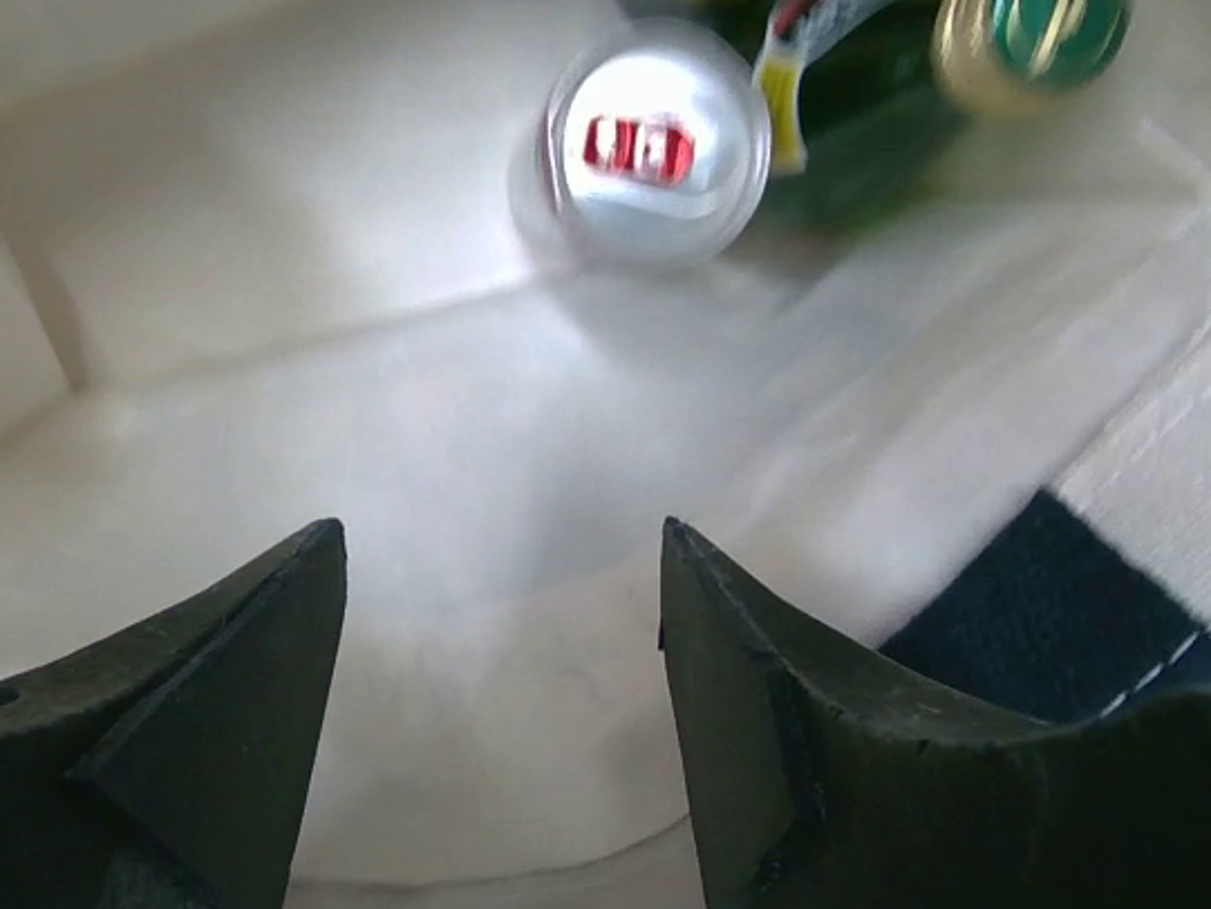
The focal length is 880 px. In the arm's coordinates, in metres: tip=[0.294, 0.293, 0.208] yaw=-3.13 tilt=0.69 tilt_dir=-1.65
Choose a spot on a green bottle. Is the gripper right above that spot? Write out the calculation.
Green bottle: pixel (878, 75)
Going straight down, the gripper lands at: (489, 430)
Gap right in the image ≈ 0.084 m
Gap up in the image ≈ 0.086 m
Image right, in the arm's axes = (cos(yaw), sin(yaw)) = (cos(-3.13), sin(-3.13)) = (-1.000, -0.012)
Image up, in the arm's axes = (-sin(yaw), cos(yaw)) = (0.012, -1.000)
Move = gap right × image right + gap up × image up = 0.084 × (-1.000, -0.012) + 0.086 × (0.012, -1.000) = (-0.083, -0.087) m
New position = tip + move = (0.294, 0.293) + (-0.083, -0.087) = (0.211, 0.206) m
Distance to move = √((-0.083)² + (-0.087)²) = 0.120 m
Lined up (within 0.02 m)? 0.120 ≥ 0.02, so no
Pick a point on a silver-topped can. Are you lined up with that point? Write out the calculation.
Silver-topped can: pixel (643, 164)
Going straight down, the gripper lands at: (489, 430)
Gap right in the image ≈ 0.035 m
Gap up in the image ≈ 0.068 m
Image right, in the arm's axes = (cos(yaw), sin(yaw)) = (cos(-3.13), sin(-3.13)) = (-1.000, -0.012)
Image up, in the arm's axes = (-sin(yaw), cos(yaw)) = (0.012, -1.000)
Move = gap right × image right + gap up × image up = 0.035 × (-1.000, -0.012) + 0.068 × (0.012, -1.000) = (-0.034, -0.068) m
New position = tip + move = (0.294, 0.293) + (-0.034, -0.068) = (0.260, 0.225) m
Distance to move = √((-0.034)² + (-0.068)²) = 0.076 m
Lined up (within 0.02 m)? 0.076 ≥ 0.02, so no
